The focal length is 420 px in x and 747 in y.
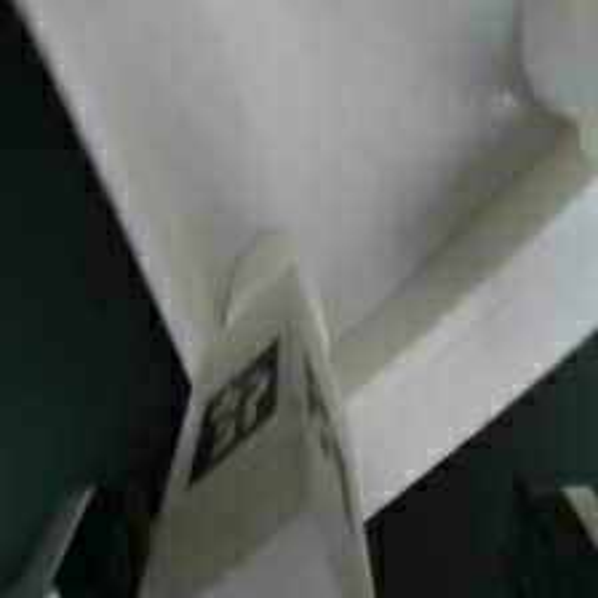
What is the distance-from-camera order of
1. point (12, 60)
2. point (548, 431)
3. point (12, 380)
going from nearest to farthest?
point (12, 60), point (12, 380), point (548, 431)

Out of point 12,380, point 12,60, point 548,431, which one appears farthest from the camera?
point 548,431

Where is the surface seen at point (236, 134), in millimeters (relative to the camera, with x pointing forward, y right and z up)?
(145, -23, 31)

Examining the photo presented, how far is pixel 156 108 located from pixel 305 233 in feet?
0.185

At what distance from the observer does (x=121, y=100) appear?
0.134 metres

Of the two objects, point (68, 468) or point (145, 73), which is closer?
point (145, 73)

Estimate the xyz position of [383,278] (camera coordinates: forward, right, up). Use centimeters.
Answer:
(15.9, 3.0, 0.3)

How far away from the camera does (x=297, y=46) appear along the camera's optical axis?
5.54 inches

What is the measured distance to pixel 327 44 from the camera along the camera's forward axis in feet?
0.464

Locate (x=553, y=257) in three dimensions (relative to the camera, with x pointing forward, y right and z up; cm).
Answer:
(13.2, 7.8, 0.6)

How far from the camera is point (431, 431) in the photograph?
142mm

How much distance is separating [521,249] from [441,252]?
3.0 cm

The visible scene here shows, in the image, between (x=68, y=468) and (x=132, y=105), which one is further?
(x=68, y=468)

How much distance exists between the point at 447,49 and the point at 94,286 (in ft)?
0.435

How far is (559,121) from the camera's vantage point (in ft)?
0.493

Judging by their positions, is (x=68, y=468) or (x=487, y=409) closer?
(x=487, y=409)

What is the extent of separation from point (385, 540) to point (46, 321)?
0.143 metres

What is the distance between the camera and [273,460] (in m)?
0.071

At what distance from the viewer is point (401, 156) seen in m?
0.150

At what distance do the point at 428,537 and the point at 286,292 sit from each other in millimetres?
107

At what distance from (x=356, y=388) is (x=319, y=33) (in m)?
0.068

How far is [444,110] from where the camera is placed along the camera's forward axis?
0.487 ft

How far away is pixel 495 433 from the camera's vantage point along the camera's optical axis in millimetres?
176
